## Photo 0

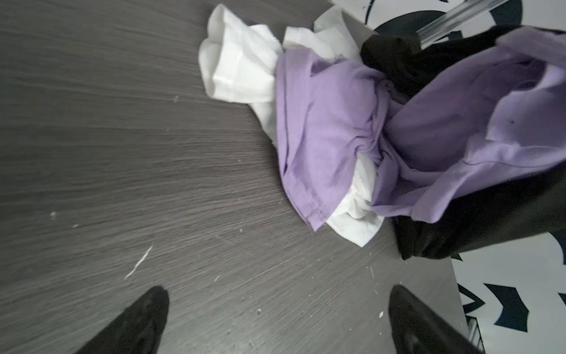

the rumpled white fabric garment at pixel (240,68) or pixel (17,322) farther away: The rumpled white fabric garment at pixel (240,68)
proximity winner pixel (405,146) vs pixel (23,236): Pixel (23,236)
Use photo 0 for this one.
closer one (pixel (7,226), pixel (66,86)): Pixel (7,226)
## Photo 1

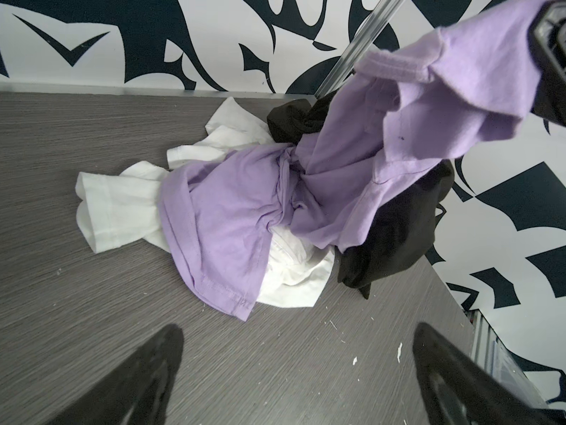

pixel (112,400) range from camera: 6.5 centimetres
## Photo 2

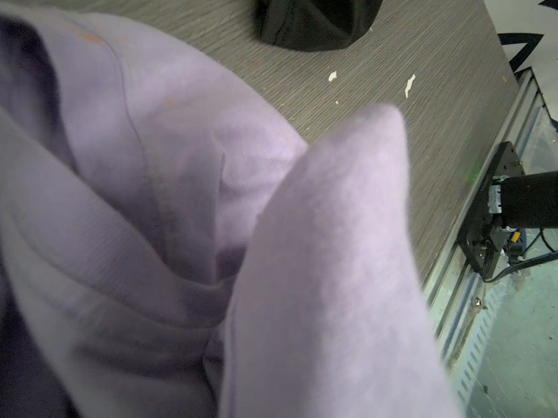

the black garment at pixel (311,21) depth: 16.2 centimetres
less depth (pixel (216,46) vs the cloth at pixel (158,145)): The cloth at pixel (158,145)
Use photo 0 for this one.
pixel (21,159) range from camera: 12.3 centimetres
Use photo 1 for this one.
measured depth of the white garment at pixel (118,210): 26.2 centimetres
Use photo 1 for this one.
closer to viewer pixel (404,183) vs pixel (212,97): Pixel (404,183)
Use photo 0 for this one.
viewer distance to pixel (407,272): 42.7 centimetres
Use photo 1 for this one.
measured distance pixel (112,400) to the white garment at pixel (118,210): 24.2 centimetres
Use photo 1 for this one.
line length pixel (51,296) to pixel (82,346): 5.1 centimetres
